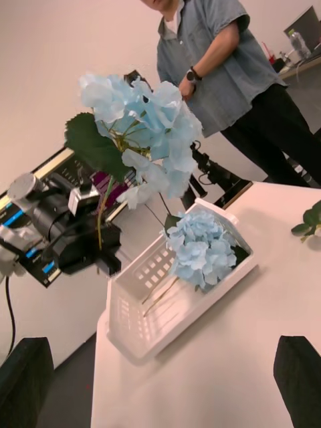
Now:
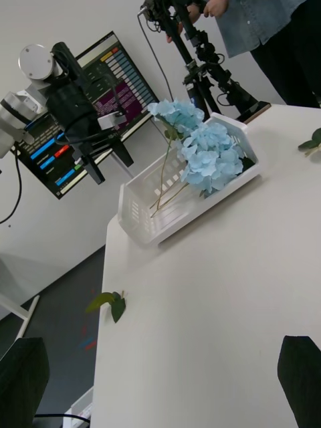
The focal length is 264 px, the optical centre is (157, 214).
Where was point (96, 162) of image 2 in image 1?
hidden
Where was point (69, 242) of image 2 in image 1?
[59, 331]
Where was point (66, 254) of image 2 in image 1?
[57, 345]
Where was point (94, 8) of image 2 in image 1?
[78, 107]
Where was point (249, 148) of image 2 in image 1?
[240, 238]
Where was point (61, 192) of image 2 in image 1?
[49, 279]
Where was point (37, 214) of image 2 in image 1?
[24, 303]
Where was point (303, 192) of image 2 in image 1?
[311, 288]
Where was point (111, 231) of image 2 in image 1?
[101, 332]
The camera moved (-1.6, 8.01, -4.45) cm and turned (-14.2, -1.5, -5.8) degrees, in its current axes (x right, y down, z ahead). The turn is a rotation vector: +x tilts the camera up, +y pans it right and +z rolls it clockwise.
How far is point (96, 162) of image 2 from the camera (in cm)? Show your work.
In image 1: hidden, so can't triangulate
Estimated depth ≈ 198.2 cm
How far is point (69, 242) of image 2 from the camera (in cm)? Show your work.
In image 1: (59, 331)
Lens distortion: small
With the camera's turn undone = (59, 331) rotated by (14.2, 1.5, 5.8) degrees = (66, 249)
Shift in y = 249 - 242 = 7 px, too small to triangulate
Estimated depth ≈ 275.2 cm
